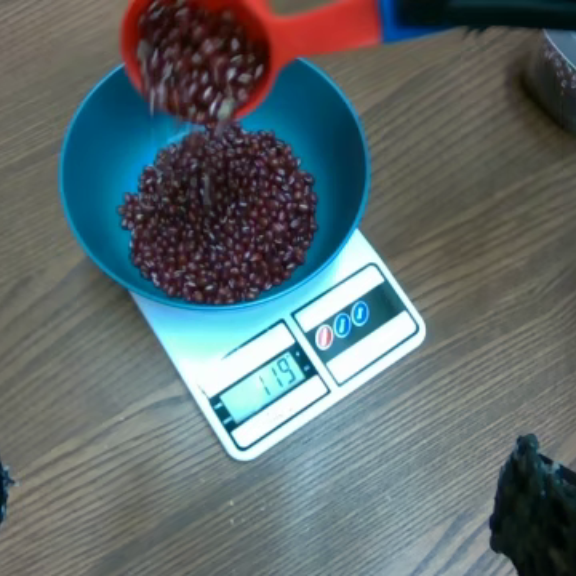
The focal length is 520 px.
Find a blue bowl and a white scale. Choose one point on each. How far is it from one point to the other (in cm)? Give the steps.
Blue bowl: pixel (116, 138), depth: about 32.0 cm
White scale: pixel (272, 359), depth: about 33.1 cm
Difference in the image plane: about 16.8 cm
Depth difference = 33.1 - 32.0 = 1.1 cm
Distance = sqrt(difference in the image plane^2 + depth difference^2) = sqrt(16.8^2 + 1.1^2) = 16.8 cm
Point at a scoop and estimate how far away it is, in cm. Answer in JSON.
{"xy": [349, 24], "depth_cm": 19.7}
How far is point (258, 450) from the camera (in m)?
0.318
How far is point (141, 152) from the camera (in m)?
0.341
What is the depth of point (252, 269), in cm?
31.7
